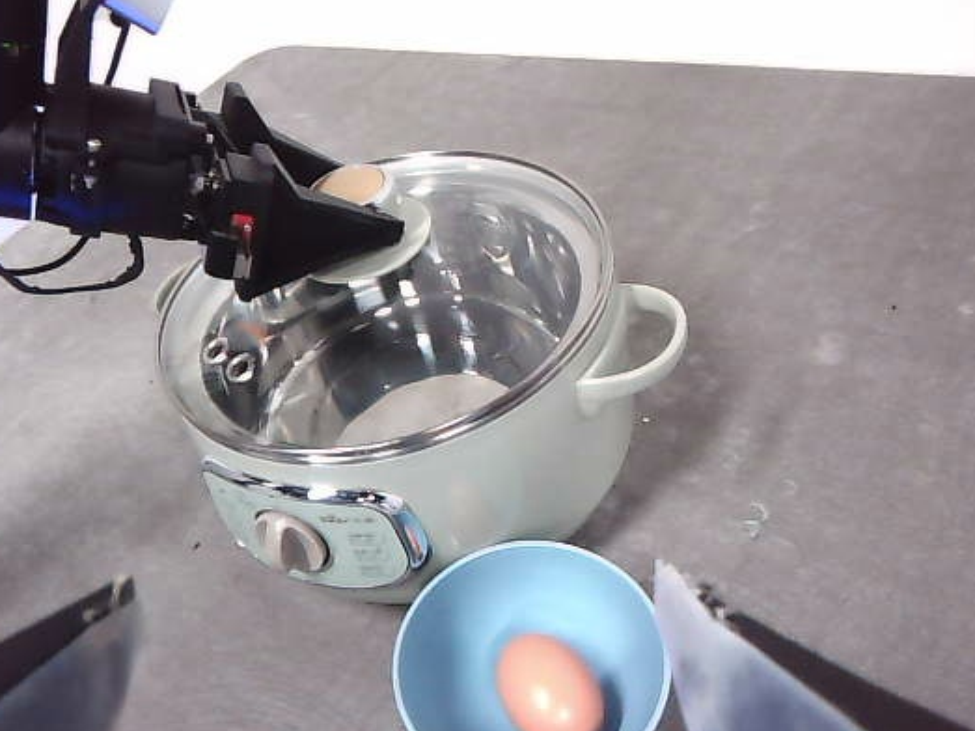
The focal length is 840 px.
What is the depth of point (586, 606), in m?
0.402
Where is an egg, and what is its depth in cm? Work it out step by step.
Position in the image: (549, 690)
Endpoints: (518, 726), (584, 660)
Span in pixels = √((584 − 518)² + (726 − 660)²) = 93 px
True span ≈ 4.3 cm
Depth = focal length × true span ÷ span in pixels = 840 × 4.3 ÷ 93 = 38.8 cm
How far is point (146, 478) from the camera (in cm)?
58.0
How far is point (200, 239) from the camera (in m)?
0.377
